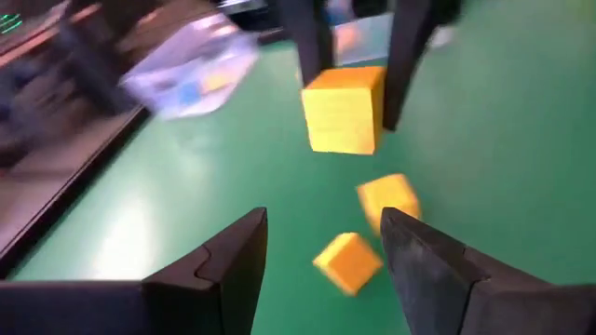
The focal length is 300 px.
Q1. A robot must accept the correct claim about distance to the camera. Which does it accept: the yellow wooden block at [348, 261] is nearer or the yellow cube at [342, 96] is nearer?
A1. the yellow cube is nearer

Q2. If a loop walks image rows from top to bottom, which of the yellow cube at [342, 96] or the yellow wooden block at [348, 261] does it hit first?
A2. the yellow cube

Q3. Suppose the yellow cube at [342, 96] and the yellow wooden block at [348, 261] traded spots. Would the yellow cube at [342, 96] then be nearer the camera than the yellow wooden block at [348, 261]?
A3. no

